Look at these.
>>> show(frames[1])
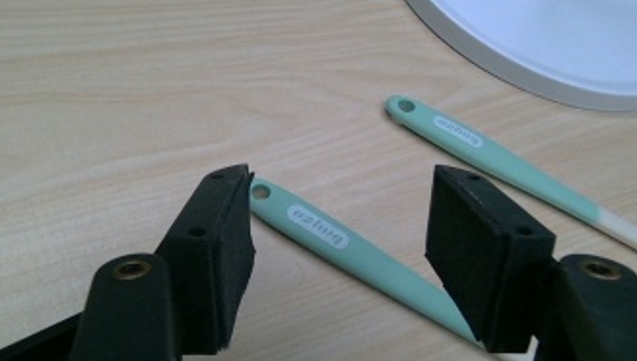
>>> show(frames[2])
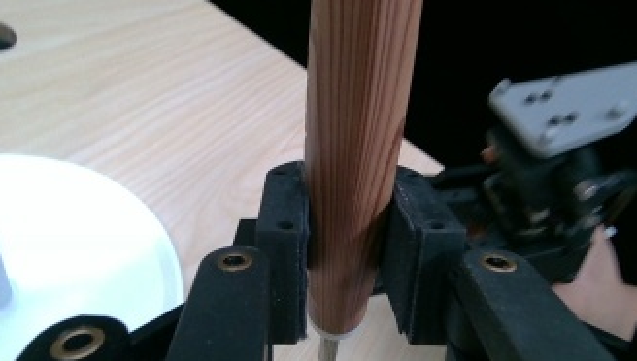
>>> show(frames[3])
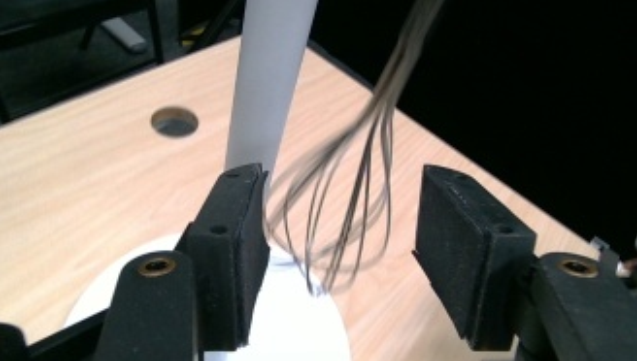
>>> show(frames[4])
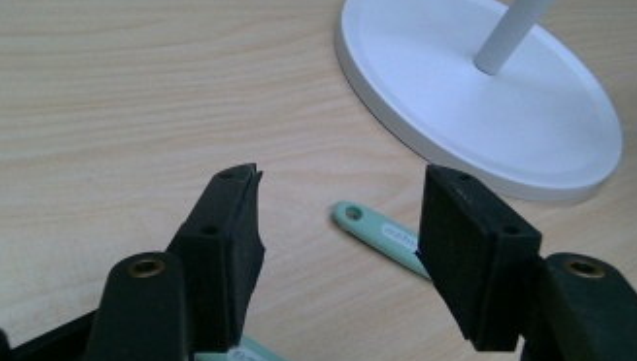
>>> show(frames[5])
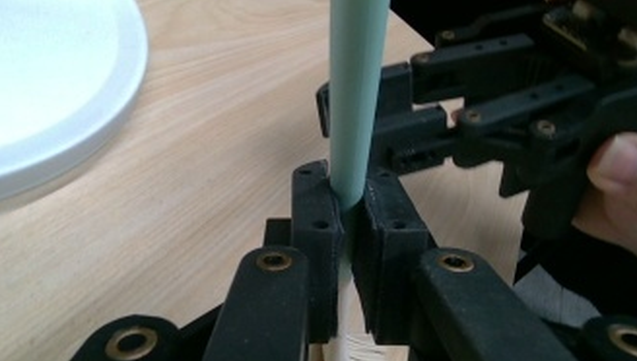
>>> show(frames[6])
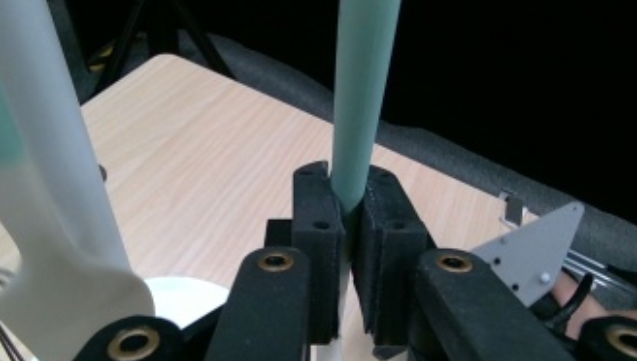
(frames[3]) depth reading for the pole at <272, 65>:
13 centimeters
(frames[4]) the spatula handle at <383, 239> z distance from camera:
19 centimeters
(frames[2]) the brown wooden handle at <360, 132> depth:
8 centimeters
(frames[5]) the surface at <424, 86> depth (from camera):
17 centimeters
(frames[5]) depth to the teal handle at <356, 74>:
7 centimeters
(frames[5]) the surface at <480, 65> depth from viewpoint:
17 centimeters
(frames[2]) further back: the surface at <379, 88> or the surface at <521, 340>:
The surface at <379, 88>
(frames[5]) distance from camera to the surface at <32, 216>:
14 centimeters
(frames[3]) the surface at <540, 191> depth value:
122 centimeters
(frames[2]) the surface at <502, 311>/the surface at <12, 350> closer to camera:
The surface at <502, 311>
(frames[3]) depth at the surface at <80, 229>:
35 centimeters
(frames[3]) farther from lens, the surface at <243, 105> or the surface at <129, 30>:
The surface at <129, 30>
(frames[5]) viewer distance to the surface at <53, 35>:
18 centimeters
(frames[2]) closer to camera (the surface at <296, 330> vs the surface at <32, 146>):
The surface at <296, 330>
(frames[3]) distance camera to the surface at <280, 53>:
12 centimeters
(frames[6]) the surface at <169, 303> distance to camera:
37 centimeters
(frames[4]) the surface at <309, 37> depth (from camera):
27 centimeters
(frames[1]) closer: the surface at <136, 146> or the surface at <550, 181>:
The surface at <136, 146>
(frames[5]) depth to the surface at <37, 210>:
14 centimeters
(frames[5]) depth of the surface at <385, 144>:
15 centimeters
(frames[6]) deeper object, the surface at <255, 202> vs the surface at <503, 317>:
The surface at <255, 202>
